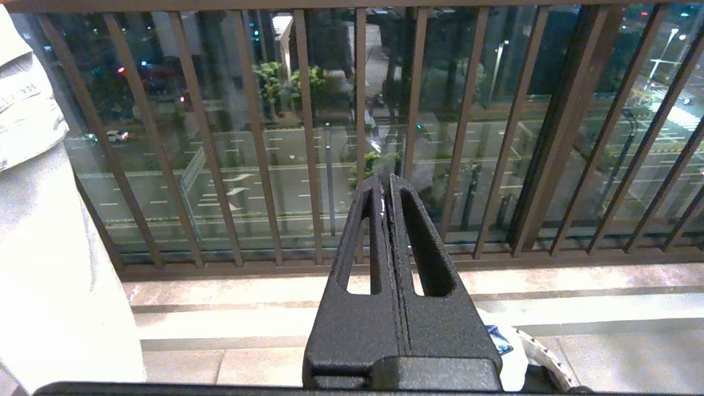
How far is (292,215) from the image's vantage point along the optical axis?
105.0 cm

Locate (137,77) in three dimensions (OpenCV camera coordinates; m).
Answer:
(-0.459, -0.257, 0.778)

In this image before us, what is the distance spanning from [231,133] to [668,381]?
1528 millimetres

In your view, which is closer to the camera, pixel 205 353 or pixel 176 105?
pixel 176 105

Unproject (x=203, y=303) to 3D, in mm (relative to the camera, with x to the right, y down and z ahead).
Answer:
(-438, 309, 1070)

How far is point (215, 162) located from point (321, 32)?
1.345ft

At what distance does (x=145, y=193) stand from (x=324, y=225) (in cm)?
49.2

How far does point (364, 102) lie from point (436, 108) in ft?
0.566

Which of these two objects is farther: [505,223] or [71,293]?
[505,223]

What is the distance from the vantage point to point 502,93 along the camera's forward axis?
85.7cm

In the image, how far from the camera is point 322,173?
96.1cm

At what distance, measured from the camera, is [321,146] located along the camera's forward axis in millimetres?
910

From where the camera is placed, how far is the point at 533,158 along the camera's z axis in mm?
981

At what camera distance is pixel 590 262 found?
3.826 feet

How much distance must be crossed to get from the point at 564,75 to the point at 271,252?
91.0 centimetres

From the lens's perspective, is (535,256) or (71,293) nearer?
(71,293)

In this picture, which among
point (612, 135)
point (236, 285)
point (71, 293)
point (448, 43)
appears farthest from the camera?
point (236, 285)

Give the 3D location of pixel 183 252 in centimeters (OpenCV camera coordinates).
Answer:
(-52.1, 16.8, 112.3)

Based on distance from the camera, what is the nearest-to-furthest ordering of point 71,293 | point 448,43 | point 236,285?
1. point 71,293
2. point 448,43
3. point 236,285

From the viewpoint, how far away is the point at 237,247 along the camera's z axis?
1.074 meters

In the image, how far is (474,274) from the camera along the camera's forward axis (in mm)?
1158

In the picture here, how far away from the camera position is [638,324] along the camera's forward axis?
1265 mm

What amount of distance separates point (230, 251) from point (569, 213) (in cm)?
101.8
